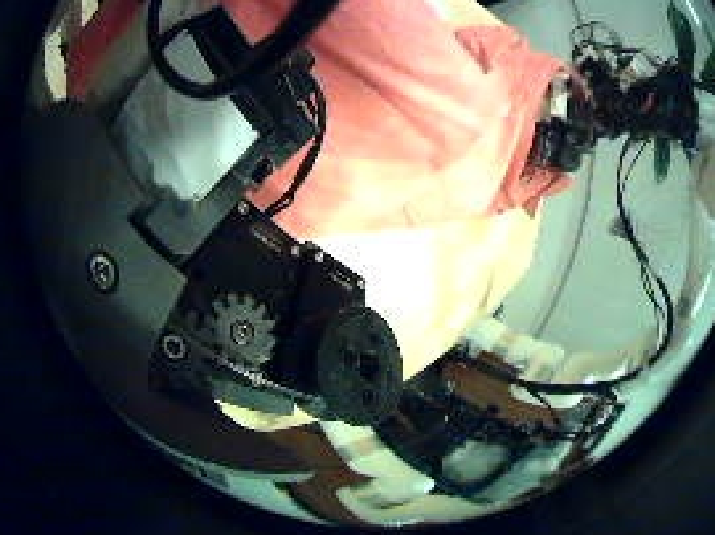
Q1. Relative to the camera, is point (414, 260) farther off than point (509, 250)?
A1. No.

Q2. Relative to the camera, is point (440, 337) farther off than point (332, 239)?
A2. Yes.

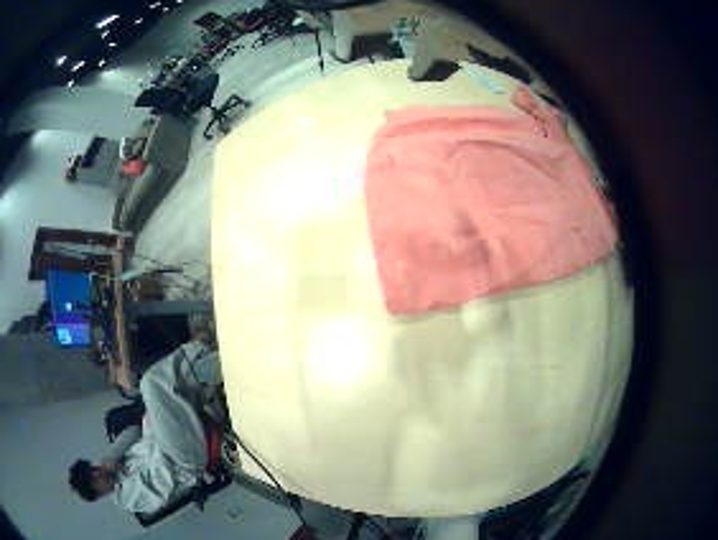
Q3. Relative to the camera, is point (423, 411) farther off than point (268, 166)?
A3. No.

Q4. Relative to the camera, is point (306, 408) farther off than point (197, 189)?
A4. No.

